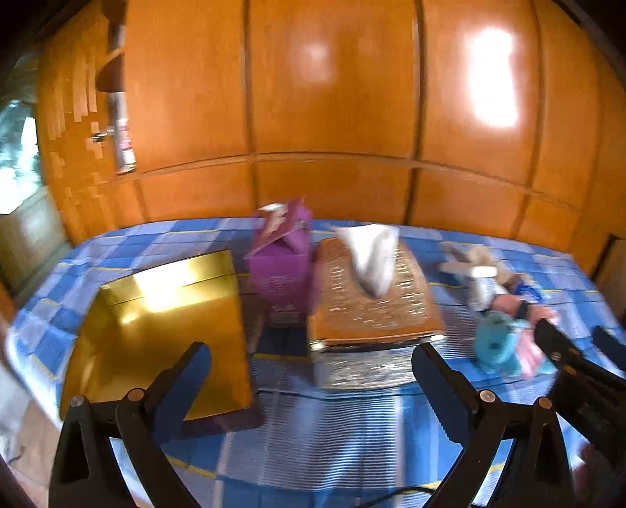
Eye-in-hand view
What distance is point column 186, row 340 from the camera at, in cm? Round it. 30 centimeters
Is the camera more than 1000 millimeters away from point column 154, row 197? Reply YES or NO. NO
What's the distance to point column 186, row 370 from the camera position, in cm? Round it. 8 centimeters
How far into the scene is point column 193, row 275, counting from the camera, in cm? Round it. 38 centimeters
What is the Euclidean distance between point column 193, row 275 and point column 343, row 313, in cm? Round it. 29 centimeters
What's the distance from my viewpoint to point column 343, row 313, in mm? 200 millimeters
